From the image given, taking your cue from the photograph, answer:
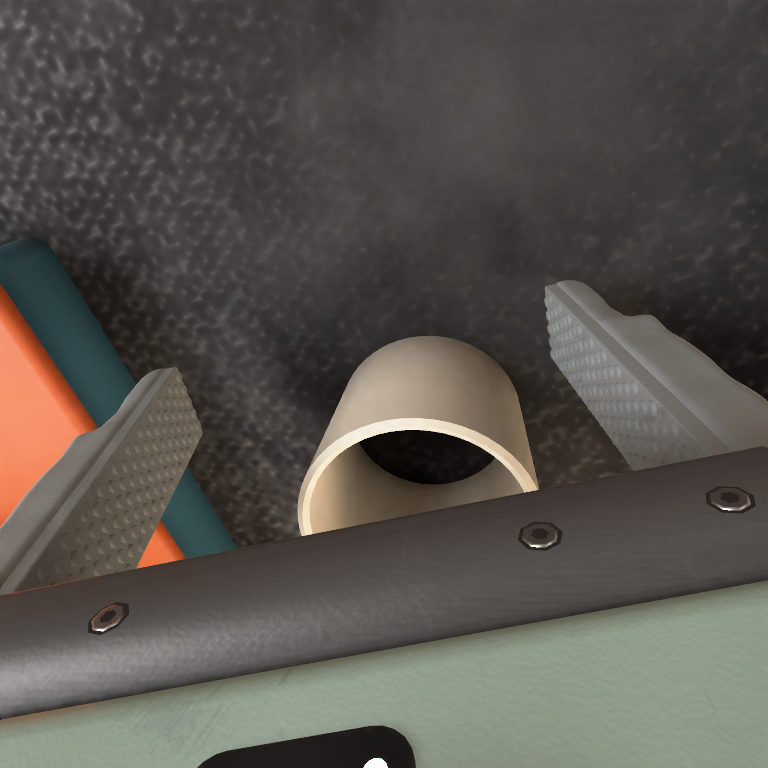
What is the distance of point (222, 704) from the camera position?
56mm

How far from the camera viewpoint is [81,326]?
0.717 ft

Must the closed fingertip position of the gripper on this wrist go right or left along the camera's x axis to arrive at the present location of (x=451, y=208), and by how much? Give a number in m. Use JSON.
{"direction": "right", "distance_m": 0.027}

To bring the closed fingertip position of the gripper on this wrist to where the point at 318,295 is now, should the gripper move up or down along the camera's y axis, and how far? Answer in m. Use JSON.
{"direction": "up", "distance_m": 0.024}

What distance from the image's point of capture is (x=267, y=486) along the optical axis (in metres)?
0.252

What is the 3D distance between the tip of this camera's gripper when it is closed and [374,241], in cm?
4.4

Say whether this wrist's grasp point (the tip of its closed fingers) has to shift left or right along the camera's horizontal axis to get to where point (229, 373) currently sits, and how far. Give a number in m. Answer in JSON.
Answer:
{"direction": "left", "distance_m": 0.053}

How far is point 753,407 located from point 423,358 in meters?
0.108

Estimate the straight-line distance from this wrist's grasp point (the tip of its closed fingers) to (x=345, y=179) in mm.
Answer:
59

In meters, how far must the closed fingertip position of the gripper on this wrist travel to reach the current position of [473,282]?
0.048

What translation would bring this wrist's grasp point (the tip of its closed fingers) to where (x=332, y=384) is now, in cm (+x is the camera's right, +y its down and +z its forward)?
(-1.4, 0.7, 4.2)

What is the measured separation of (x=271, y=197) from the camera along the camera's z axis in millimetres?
199

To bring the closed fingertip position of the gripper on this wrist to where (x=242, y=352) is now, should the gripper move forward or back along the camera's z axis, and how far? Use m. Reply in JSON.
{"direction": "forward", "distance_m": 0.040}

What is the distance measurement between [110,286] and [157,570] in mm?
170

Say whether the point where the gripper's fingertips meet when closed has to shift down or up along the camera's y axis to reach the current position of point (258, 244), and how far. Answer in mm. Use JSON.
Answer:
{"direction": "up", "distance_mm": 41}

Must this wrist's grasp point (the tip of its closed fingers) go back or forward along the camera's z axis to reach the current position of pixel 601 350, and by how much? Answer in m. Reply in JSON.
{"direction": "back", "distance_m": 0.052}

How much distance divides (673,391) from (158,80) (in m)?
0.173

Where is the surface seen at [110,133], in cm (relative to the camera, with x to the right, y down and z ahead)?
(-8.8, -8.1, 19.6)

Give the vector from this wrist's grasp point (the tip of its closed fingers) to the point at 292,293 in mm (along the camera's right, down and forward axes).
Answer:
(-26, -25, 28)

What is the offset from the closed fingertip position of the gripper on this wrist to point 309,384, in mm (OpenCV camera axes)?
(-22, 7, 43)
